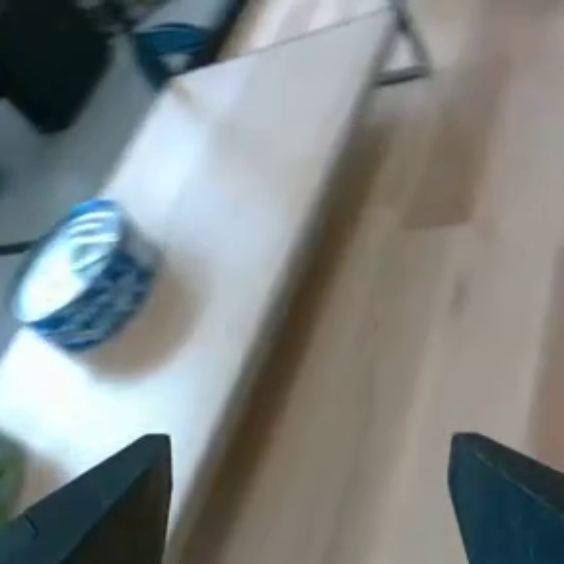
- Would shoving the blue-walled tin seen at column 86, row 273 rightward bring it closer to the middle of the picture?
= yes
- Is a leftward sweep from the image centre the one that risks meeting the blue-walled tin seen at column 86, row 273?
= yes
